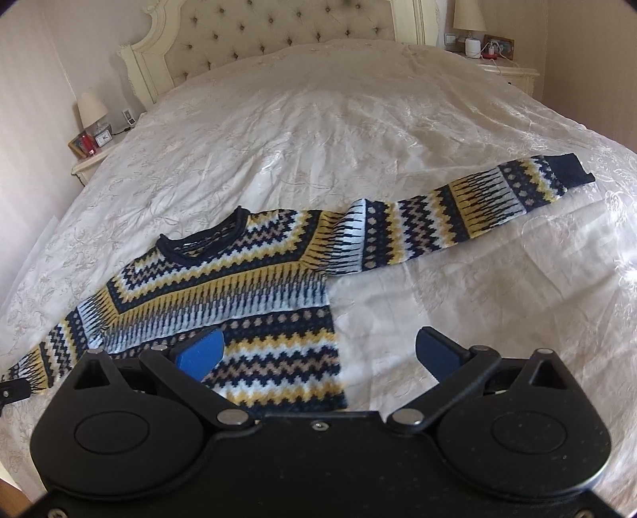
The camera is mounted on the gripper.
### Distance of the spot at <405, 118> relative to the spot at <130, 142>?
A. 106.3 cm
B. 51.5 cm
A

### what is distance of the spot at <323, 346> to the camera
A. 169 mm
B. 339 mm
B

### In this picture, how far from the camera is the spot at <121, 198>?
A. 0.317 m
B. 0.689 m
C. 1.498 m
B

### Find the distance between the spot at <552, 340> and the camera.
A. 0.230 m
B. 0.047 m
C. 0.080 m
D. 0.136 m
A

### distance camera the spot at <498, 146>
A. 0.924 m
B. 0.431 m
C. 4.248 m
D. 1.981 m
B

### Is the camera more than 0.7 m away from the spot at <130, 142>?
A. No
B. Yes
B

